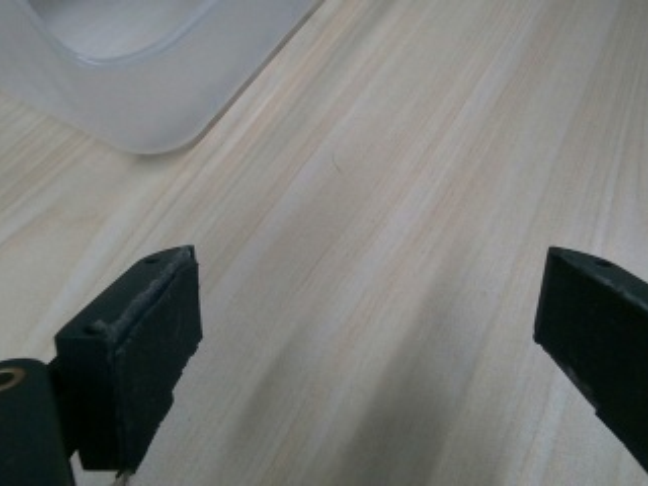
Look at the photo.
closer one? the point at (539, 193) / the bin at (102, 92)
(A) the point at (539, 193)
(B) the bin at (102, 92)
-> (B) the bin at (102, 92)
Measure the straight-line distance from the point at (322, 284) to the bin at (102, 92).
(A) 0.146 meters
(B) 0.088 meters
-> (B) 0.088 meters
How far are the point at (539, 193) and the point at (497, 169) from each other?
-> 0.018 meters.
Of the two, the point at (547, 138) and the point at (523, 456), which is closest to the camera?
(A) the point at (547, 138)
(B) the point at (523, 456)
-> (B) the point at (523, 456)
